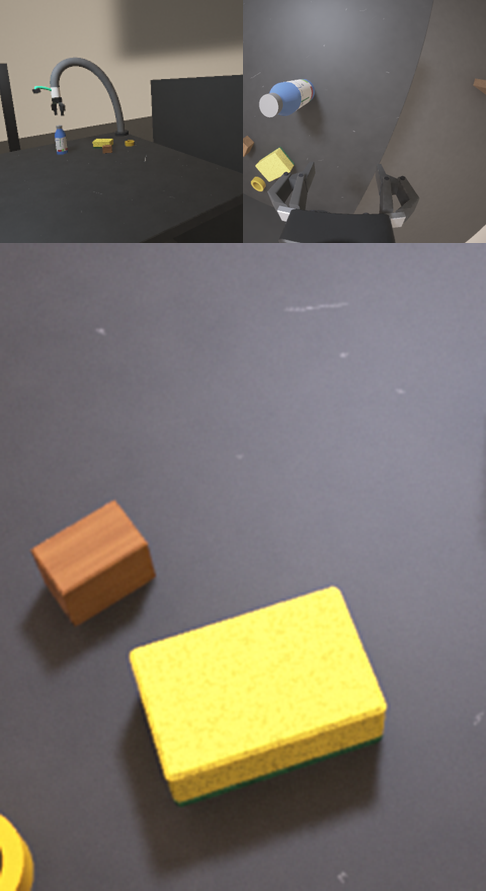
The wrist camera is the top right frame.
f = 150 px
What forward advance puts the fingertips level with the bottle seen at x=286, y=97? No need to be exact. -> 0.06 m
